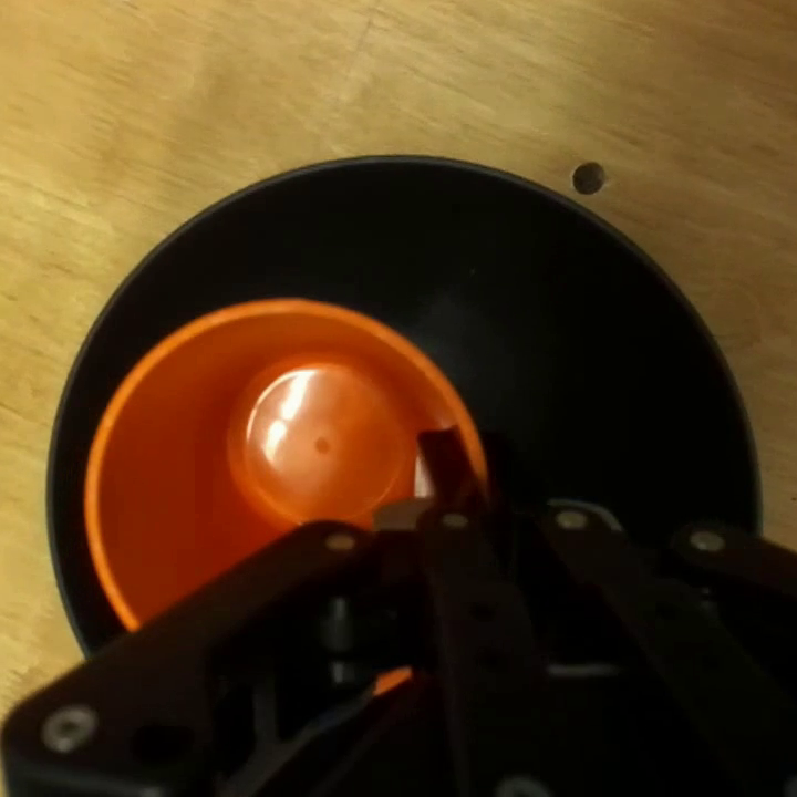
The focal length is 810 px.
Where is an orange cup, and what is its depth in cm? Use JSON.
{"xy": [267, 416], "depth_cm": 22.9}
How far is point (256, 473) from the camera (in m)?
0.232
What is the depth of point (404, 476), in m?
0.230
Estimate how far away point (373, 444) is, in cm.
22.9
